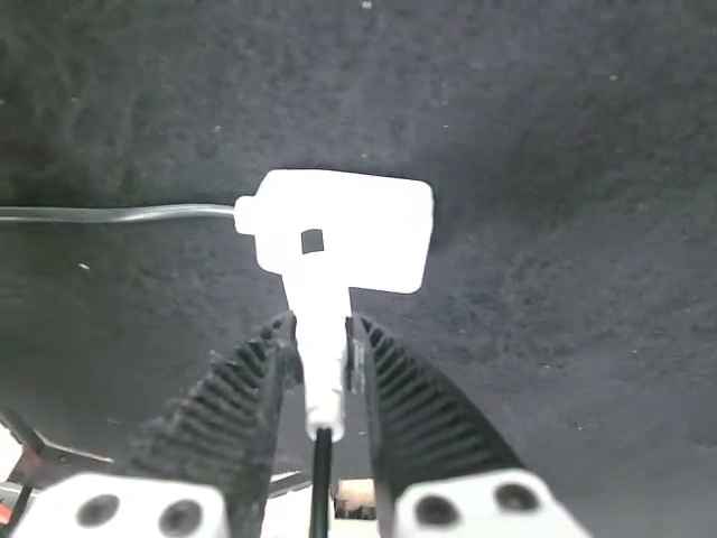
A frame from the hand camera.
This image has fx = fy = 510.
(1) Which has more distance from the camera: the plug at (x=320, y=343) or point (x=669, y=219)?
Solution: point (x=669, y=219)
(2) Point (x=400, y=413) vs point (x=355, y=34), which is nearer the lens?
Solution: point (x=400, y=413)
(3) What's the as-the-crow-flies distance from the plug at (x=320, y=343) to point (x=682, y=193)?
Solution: 11.5 cm
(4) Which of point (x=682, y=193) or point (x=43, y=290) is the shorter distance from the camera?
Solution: point (x=682, y=193)
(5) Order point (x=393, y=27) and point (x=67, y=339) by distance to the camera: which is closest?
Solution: point (x=393, y=27)
